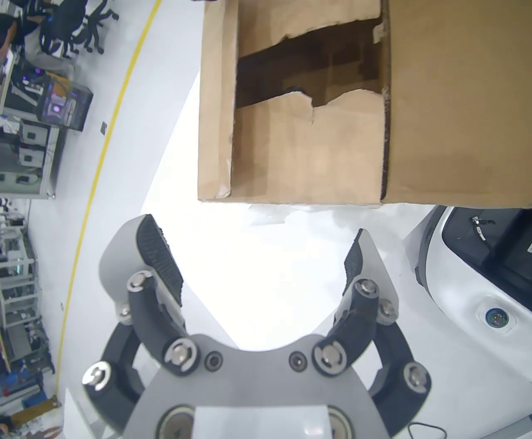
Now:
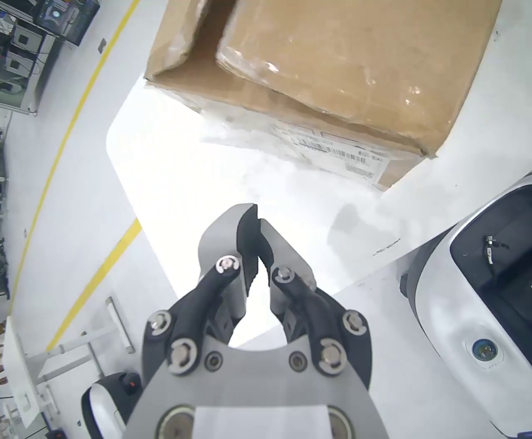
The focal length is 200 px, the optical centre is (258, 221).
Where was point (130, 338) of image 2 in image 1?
hidden
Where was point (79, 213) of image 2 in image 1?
hidden
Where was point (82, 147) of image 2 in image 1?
[104, 217]
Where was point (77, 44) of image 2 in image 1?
[80, 129]
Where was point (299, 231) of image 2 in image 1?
[307, 258]
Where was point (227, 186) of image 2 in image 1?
[246, 236]
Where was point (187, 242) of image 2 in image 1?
[224, 285]
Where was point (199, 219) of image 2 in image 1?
[230, 265]
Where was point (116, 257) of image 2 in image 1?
hidden
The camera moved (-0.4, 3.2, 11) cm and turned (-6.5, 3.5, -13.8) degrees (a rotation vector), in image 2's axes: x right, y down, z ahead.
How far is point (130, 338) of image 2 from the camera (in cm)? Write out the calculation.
Same point in image 1: hidden, so can't triangulate
Depth ≈ 146.7 cm
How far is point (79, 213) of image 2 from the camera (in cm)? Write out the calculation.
Same point in image 1: hidden, so can't triangulate
Depth ≈ 174.3 cm
